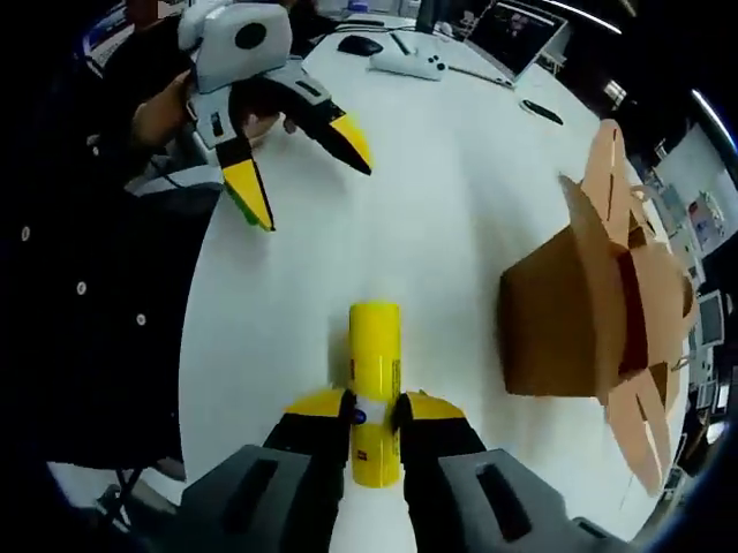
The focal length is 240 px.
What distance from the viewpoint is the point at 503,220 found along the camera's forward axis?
201 mm

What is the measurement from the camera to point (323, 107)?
144 mm

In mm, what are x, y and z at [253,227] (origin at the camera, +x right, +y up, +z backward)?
(-95, 39, -169)

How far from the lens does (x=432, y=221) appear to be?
0.189 meters

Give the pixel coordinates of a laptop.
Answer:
(516, 29)

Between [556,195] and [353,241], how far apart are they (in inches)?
10.46

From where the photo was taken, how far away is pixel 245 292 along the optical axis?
5.96 inches

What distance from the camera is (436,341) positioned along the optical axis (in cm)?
15.5

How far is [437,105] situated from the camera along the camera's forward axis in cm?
26.5

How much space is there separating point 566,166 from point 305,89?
0.389 meters

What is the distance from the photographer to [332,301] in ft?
0.515

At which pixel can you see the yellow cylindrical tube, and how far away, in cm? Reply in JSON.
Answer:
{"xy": [374, 380], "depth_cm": 10.0}

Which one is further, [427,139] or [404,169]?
[427,139]

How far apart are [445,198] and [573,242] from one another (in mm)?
121

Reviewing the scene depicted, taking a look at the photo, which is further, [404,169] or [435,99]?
[435,99]

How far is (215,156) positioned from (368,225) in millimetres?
122

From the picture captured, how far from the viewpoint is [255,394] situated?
12.9cm

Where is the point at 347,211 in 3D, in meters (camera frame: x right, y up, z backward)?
(-0.021, 0.051, -0.183)

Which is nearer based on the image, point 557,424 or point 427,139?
point 557,424
